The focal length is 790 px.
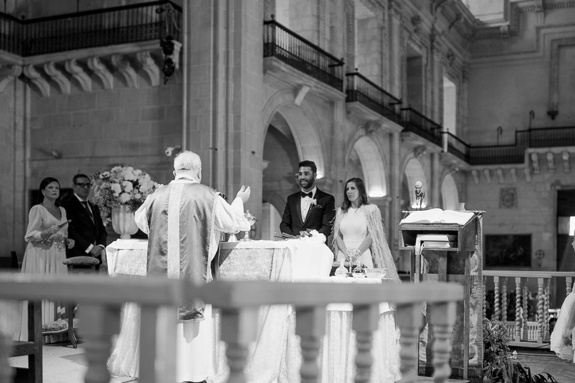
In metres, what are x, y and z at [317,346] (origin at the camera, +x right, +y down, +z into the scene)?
(0.08, 0.39, 1.99)

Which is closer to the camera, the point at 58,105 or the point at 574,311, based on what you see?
the point at 574,311

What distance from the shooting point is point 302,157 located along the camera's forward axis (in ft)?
52.9

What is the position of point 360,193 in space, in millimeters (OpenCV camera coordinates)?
(644, 20, 6939)

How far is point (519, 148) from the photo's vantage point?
2630 cm

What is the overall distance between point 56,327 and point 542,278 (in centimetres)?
521

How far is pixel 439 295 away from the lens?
2.38m

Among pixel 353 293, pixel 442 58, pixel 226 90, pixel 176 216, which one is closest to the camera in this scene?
pixel 353 293

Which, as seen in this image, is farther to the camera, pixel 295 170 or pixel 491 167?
pixel 491 167

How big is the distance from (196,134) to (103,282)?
407 inches

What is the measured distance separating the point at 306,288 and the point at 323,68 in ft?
46.8

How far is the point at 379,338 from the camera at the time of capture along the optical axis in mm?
5704

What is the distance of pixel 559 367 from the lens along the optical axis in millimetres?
7187

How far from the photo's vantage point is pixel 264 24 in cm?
1324

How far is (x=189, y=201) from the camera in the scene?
5691mm

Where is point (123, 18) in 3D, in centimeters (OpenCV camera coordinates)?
(-273, -288, 1322)

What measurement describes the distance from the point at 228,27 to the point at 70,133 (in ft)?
10.7

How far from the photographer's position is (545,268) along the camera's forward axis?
25.5m

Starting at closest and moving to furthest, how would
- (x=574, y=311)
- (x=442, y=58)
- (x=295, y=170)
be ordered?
(x=574, y=311) → (x=295, y=170) → (x=442, y=58)

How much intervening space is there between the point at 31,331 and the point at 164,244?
1.84m

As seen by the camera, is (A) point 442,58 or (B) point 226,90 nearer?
(B) point 226,90

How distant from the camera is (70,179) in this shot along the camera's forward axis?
13.1 m

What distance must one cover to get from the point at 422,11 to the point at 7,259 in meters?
16.3
